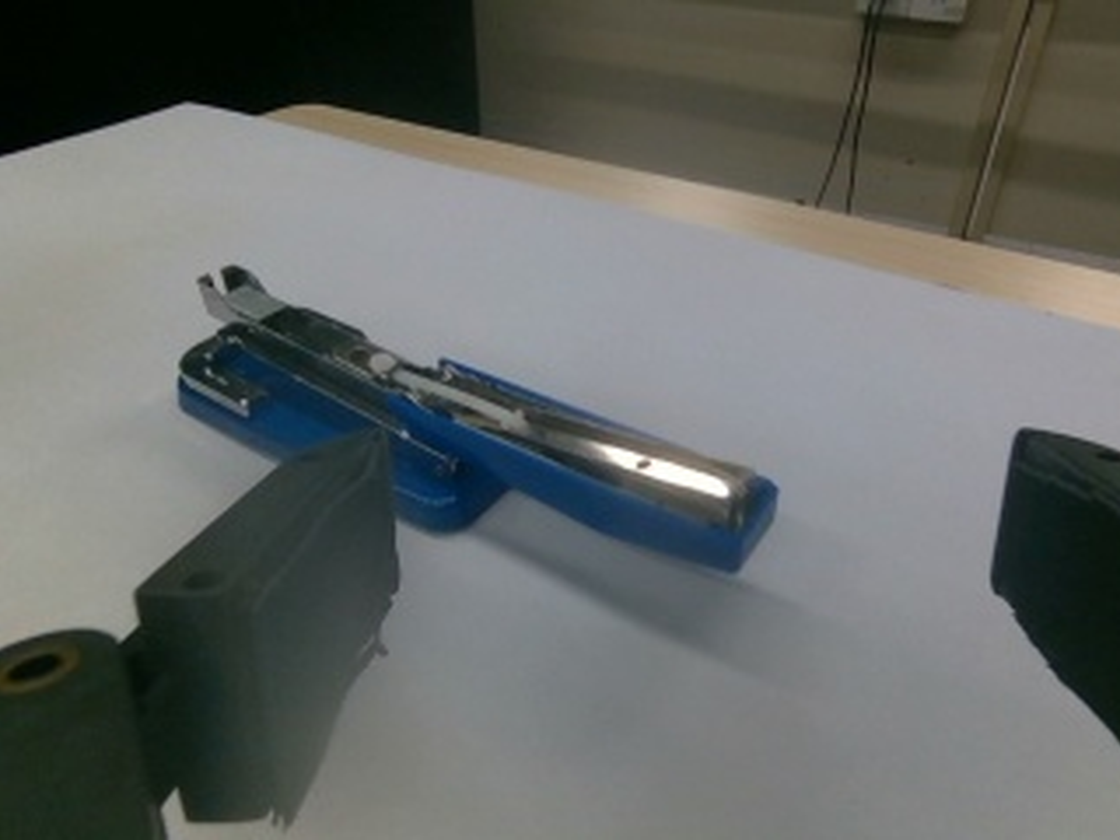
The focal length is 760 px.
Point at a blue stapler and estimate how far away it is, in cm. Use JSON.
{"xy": [288, 379], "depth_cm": 24.7}
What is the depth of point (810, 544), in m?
0.22
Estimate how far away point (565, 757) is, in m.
0.17
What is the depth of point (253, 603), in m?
0.06
